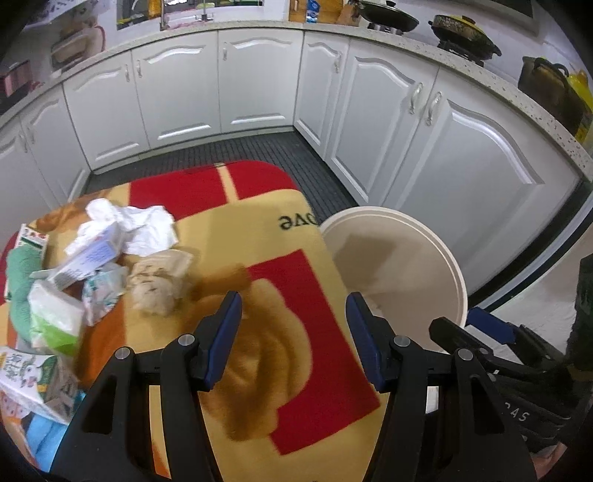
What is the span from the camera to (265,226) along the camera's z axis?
229mm

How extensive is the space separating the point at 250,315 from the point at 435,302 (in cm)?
33.9

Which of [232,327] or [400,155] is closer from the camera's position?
[232,327]

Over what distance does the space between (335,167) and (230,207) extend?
894 mm

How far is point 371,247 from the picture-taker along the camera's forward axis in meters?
0.413

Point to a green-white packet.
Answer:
(55, 319)

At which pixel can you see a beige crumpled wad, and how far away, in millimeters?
(159, 285), 142 millimeters

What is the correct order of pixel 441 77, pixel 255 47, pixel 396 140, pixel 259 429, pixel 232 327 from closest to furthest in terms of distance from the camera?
1. pixel 232 327
2. pixel 259 429
3. pixel 441 77
4. pixel 396 140
5. pixel 255 47

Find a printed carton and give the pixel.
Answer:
(33, 382)

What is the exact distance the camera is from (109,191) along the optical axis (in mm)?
243

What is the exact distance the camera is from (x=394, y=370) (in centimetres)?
6.5

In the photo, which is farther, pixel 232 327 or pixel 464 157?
pixel 464 157

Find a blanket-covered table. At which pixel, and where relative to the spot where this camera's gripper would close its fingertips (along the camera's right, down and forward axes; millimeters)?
(282, 237), offset (-11, -40, 93)

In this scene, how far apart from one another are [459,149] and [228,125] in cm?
122.7

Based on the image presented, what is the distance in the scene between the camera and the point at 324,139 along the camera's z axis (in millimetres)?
1061

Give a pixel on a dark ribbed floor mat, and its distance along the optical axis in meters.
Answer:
(289, 155), 1.232 meters

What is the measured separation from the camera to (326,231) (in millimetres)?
330

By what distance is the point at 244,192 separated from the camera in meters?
0.256

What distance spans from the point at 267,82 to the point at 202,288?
4.283ft

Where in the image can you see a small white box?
(92, 256)

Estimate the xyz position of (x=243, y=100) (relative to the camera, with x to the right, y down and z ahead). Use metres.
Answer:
(-0.289, -0.823, 1.117)

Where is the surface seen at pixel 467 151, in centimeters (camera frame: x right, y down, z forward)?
(42.9, -22.6, 40.9)

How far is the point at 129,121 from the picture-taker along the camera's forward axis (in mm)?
903
